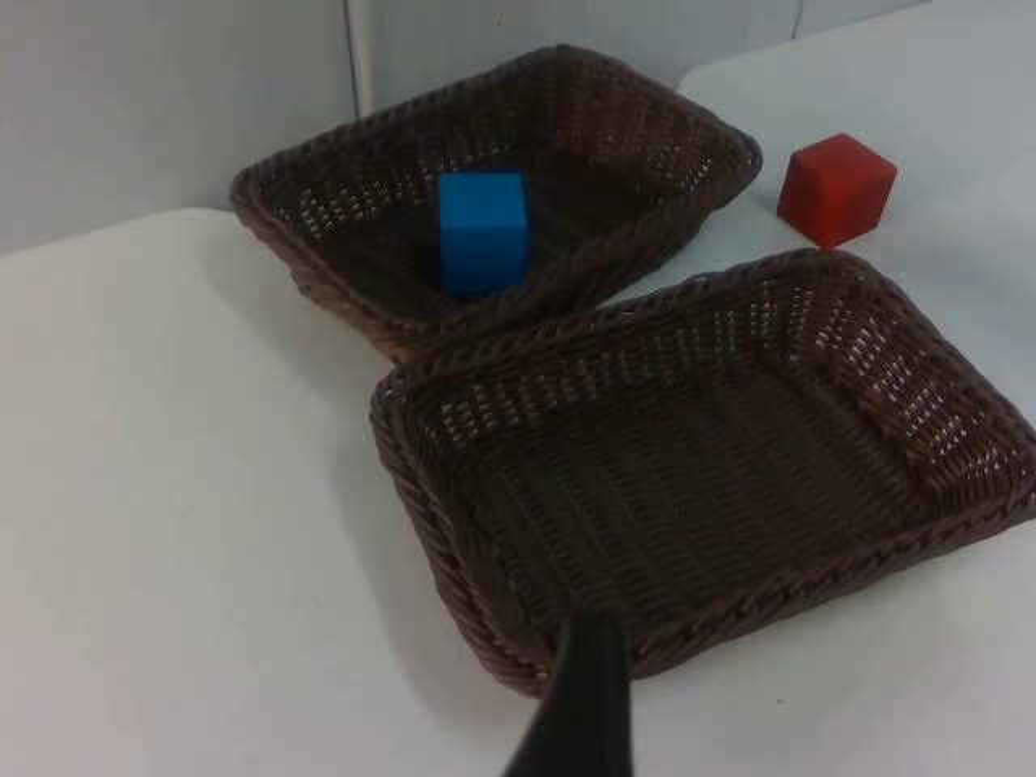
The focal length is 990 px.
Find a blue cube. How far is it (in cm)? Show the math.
Location: (486, 230)
Opposite edges: (441, 235), (529, 233)
Apparent size = √((529 − 441)² + (235 − 233)²) = 88 px
Real size ≈ 5.0 cm
Depth = focal length × real size / apparent size = 990 × 5.0 / 88 = 56.2 cm
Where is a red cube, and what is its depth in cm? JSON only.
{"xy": [836, 188], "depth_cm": 63.9}
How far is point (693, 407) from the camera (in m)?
0.550
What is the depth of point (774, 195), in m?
0.709
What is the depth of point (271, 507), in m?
0.510
